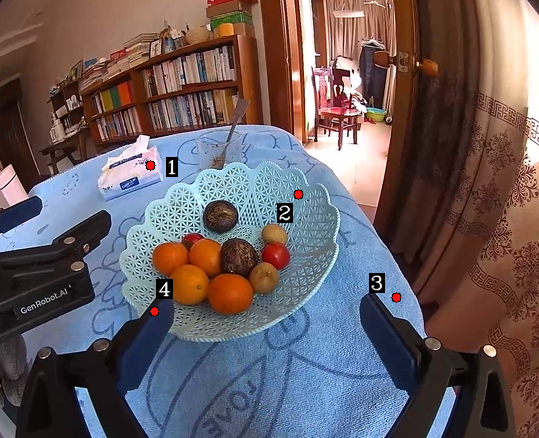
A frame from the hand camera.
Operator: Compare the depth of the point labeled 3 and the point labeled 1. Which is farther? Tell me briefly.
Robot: The point labeled 1 lies farther out.
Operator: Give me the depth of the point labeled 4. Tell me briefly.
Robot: The depth is 3.4 inches.
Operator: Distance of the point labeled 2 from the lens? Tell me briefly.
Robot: The depth is 9.9 inches.
